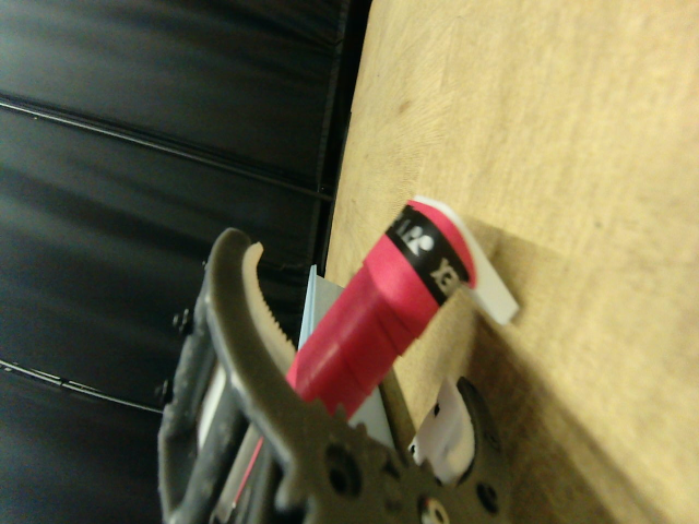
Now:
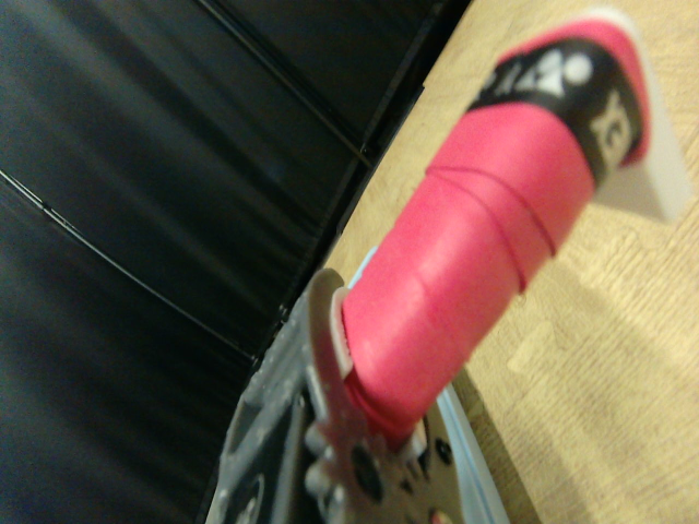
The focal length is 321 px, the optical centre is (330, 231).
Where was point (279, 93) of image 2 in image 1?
[228, 173]
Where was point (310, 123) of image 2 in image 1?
[265, 186]
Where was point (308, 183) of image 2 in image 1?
[284, 238]
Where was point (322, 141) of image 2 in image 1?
[281, 196]
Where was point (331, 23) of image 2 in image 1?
[250, 100]
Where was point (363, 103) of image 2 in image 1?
[303, 150]
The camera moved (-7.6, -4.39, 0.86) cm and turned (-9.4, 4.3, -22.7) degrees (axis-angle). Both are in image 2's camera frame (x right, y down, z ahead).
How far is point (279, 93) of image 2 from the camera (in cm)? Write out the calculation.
Same point in image 1: (228, 173)
Lens distortion: small
Corrected for the turn = (228, 173) rotated by (9.4, -4.3, 22.7) degrees = (239, 72)
Disparity in x = 239 - 279 = -40 px
Pixels from centre = 239 - 330 = -91 px
Depth = (focal length * move right - pixels from centre * move ahead) / disparity = (321 * (-7.6) - (-91) * 0.86) / (-40) = (-2439.6 - (-78.26)) / (-40) = -2361.34 / (-40) = 59.0 cm
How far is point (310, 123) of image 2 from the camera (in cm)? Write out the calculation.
Same point in image 1: (265, 186)
Lens distortion: small
Corrected for the turn = (265, 186) rotated by (9.4, -4.3, 22.7) degrees = (271, 102)
Disparity in x = 271 - 310 = -39 px
Pixels from centre = 271 - 330 = -59 px
Depth = (focal length * move right - pixels from centre * move ahead) / disparity = (321 * (-7.6) - (-59) * 0.86) / (-39) = (-2439.6 - (-50.74)) / (-39) = -2388.86 / (-39) = 61.3 cm
